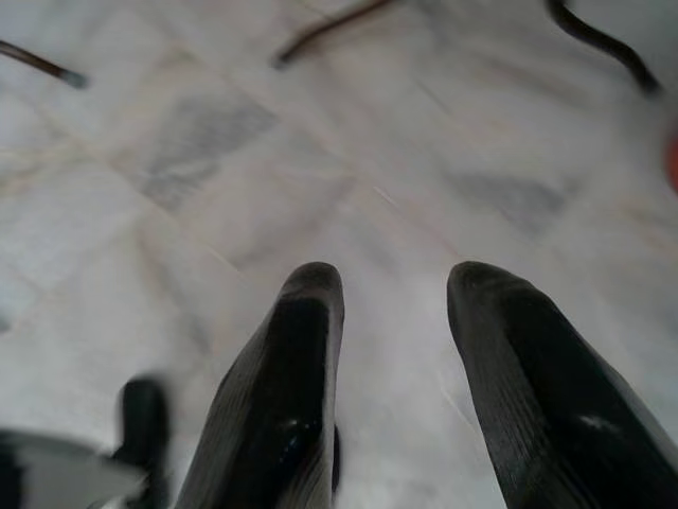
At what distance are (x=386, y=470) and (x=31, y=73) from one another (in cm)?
97.0

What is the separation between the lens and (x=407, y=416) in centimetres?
60.8

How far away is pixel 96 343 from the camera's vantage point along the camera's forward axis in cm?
67.6

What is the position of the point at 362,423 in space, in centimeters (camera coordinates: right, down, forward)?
(3.3, 24.8, 61.3)

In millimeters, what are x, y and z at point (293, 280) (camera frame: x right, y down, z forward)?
(-9, 6, 86)

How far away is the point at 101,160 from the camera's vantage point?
784mm

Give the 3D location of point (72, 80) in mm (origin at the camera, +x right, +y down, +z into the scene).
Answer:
(-505, -322, 801)

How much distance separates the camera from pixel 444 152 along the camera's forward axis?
0.756m

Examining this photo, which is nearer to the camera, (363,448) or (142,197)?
(363,448)

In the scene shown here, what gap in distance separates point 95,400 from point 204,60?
62.4cm

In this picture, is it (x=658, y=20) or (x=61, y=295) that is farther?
(x=658, y=20)

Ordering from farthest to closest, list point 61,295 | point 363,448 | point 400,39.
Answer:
point 400,39, point 61,295, point 363,448

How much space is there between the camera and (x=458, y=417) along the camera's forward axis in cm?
60.0

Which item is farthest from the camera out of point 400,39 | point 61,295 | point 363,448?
point 400,39

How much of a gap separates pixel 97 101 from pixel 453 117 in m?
0.673

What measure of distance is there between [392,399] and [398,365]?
0.049 metres

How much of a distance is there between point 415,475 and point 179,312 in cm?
42.5

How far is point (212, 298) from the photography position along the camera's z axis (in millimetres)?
675

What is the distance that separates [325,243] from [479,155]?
32.3 cm

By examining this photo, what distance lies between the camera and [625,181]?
0.785 meters

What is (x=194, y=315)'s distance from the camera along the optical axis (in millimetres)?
670

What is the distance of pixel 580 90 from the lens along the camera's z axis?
2.628ft

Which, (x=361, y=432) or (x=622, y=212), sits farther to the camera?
(x=622, y=212)
